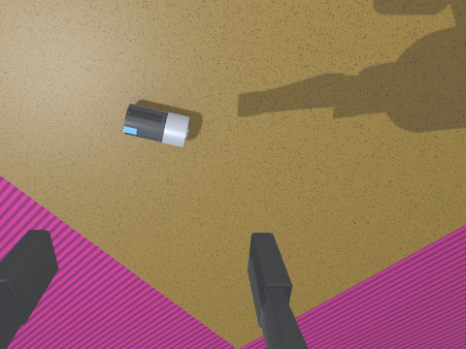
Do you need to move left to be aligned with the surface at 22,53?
yes

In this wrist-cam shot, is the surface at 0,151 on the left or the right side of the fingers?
left

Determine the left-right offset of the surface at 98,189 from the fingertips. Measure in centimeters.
8.3 cm to the left

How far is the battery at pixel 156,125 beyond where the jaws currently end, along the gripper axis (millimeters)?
144 mm

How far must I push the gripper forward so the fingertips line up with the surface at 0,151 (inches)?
6.7 in

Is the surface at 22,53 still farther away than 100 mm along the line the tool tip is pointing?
yes

